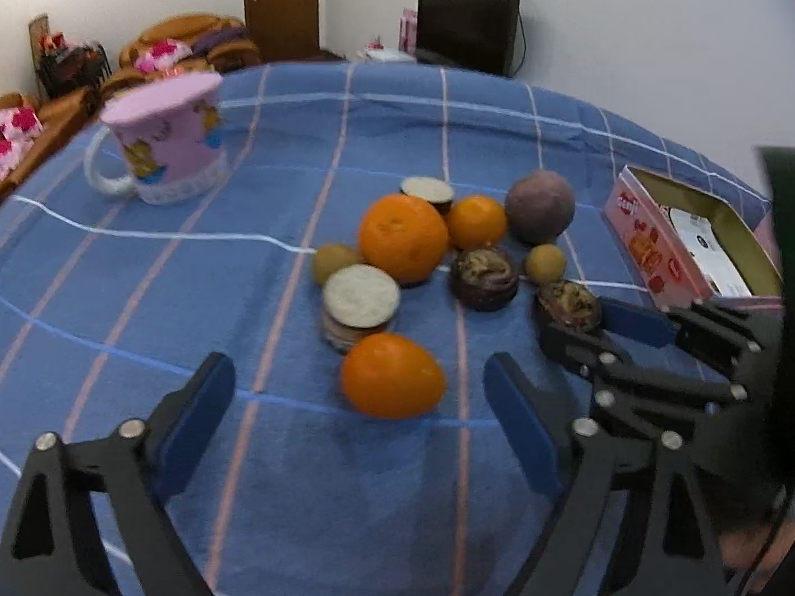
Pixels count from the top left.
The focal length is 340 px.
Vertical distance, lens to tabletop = 138 millimeters.
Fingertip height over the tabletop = 21 millimeters.
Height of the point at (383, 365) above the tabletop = 29 millimeters.
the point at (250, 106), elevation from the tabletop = 25 millimeters.
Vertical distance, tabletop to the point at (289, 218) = 0 millimeters.
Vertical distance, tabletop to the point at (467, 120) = 31 millimeters.
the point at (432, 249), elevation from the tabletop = 23 millimeters.
